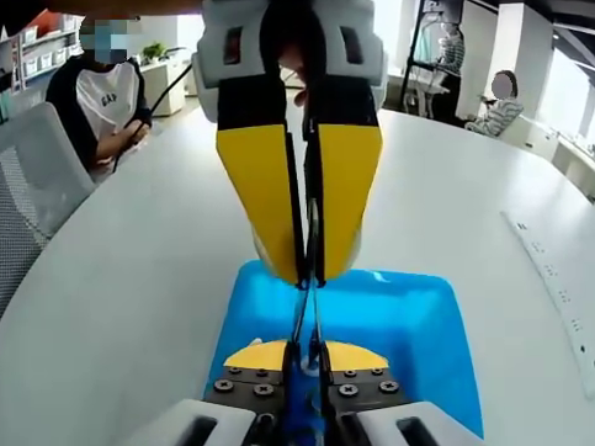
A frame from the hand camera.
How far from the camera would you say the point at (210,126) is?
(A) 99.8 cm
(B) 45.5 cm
B
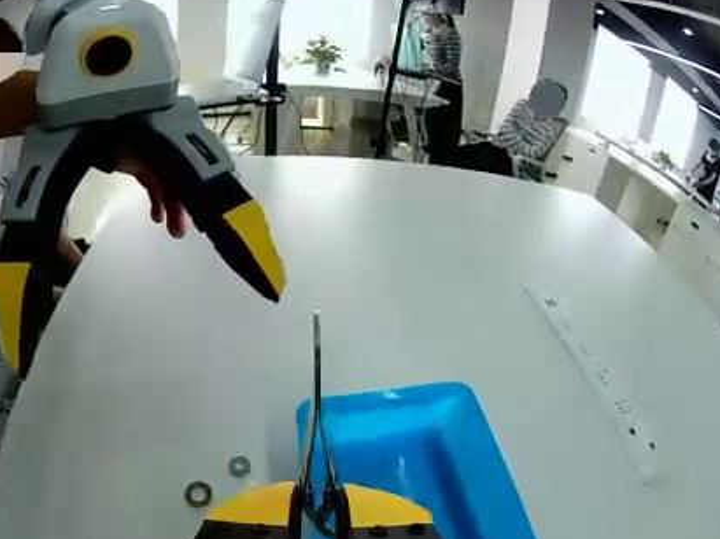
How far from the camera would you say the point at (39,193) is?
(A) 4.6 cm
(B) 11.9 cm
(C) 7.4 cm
B
